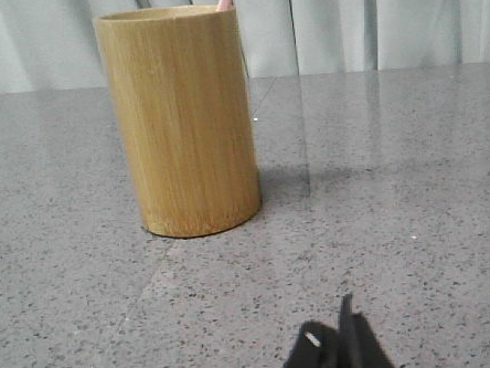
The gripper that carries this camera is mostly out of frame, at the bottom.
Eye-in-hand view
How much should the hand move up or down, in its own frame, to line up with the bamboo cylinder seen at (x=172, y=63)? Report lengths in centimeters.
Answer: Up by 4.2 centimeters
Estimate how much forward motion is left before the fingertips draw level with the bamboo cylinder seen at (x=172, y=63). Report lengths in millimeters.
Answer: Approximately 206 millimeters
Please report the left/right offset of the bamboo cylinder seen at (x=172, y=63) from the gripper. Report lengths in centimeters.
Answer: Left by 8.7 centimeters
